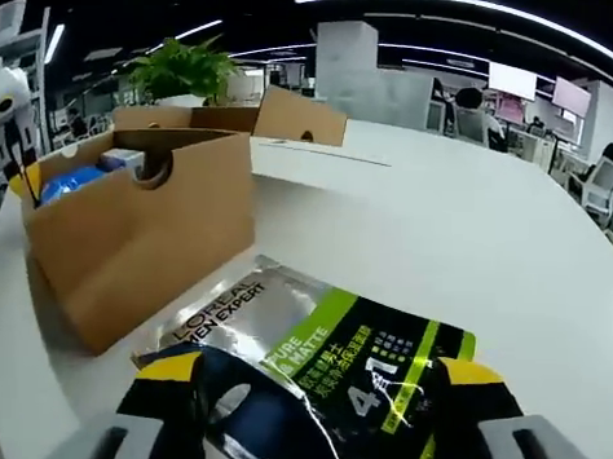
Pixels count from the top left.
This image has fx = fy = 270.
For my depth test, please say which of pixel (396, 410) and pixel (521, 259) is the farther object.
Pixel (521, 259)

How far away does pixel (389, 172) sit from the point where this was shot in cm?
Approx. 40.6 centimeters

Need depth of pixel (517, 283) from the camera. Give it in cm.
Approx. 17.4 centimeters

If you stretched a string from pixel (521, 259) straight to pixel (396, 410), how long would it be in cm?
Approx. 20.8 centimeters

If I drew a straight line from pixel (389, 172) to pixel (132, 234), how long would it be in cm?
Approx. 37.1 centimeters

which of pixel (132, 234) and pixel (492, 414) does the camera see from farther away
Pixel (132, 234)

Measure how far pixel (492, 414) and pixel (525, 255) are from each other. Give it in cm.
Approx. 23.4 centimeters

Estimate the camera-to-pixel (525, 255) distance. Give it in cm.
Approx. 21.1 centimeters

